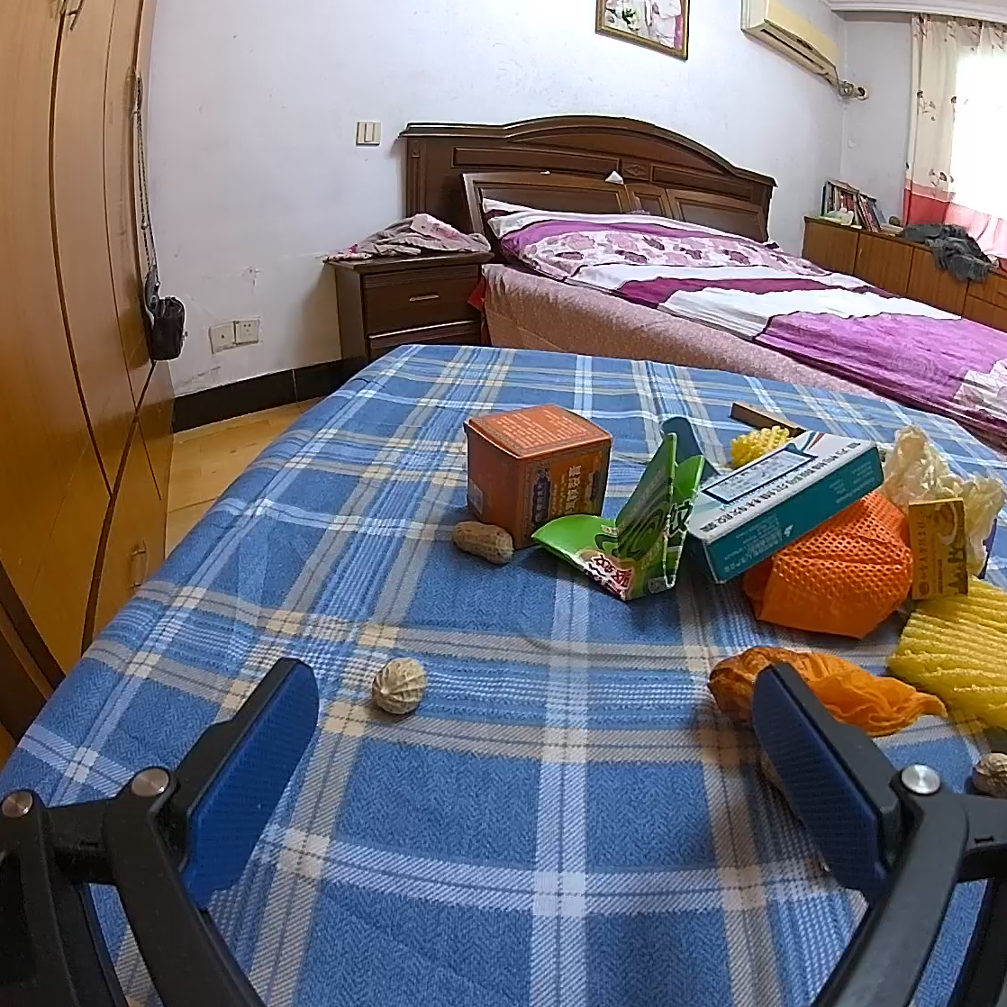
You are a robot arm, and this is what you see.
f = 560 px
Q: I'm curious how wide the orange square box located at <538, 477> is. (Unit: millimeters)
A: 62
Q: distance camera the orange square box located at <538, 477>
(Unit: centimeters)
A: 22.3
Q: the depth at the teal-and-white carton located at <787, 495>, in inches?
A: 7.7
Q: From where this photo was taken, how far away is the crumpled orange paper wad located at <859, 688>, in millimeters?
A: 145
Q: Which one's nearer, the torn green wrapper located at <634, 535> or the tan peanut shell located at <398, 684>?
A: tan peanut shell
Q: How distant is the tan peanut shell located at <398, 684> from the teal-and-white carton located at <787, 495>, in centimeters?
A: 15.4
